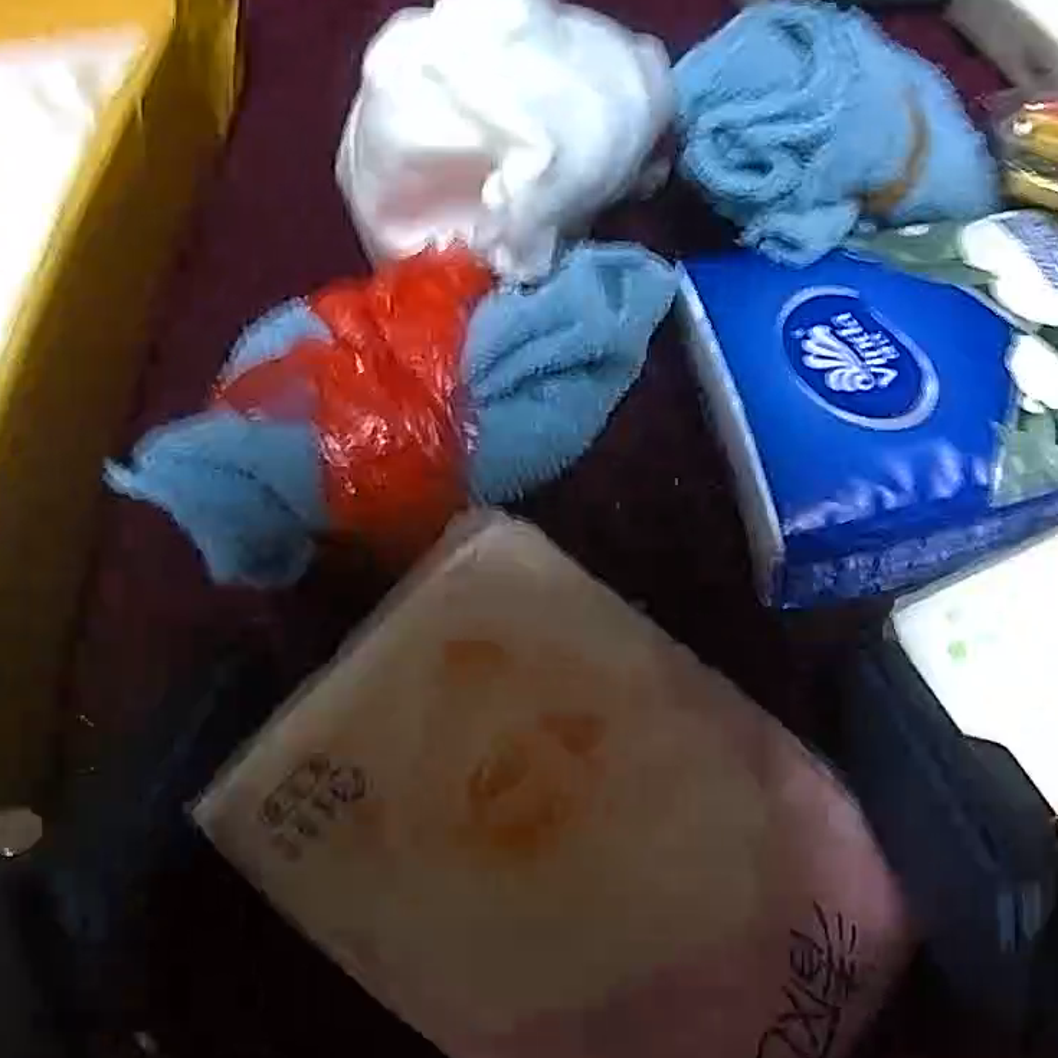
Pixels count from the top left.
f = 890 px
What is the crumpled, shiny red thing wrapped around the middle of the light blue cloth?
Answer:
Thin red plastic
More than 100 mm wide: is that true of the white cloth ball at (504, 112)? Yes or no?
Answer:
No
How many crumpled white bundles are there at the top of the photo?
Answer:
One
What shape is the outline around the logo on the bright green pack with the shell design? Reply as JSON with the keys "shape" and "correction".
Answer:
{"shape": "oval", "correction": "The part of the pack around the shell logo is blue, not bright green."}
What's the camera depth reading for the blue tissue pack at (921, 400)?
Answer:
119 mm
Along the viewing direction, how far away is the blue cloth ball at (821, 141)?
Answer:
125 mm
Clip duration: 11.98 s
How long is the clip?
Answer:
11.98 s
